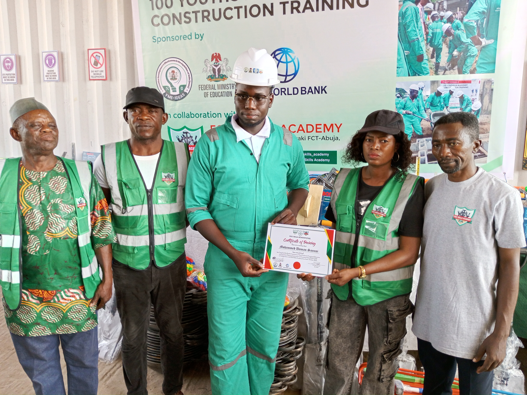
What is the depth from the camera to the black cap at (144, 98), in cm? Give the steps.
Edges: (126, 97), (163, 99)
True size parallel to the image plane ≈ 18.1 cm
Size in pixels = √((163 - 126)² + (99 - 97)²) = 37 px
Focal length ≈ 410 px
Depth = focal length · true size / size in pixels = 410 · 18.1 / 37 = 200.6 cm
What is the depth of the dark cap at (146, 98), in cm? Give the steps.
Edges: (125, 97), (163, 99)
True size parallel to the image plane ≈ 18.3 cm
Size in pixels = √((163 - 125)² + (99 - 97)²) = 38 px
Depth = focal length · true size / size in pixels = 410 · 18.3 / 38 = 197.4 cm
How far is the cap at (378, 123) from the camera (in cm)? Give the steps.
Edges: (361, 128), (404, 131)
True size parallel to the image plane ≈ 18.7 cm
Size in pixels = √((404 - 361)² + (131 - 128)²) = 43 px
Depth = focal length · true size / size in pixels = 410 · 18.7 / 43 = 178.3 cm
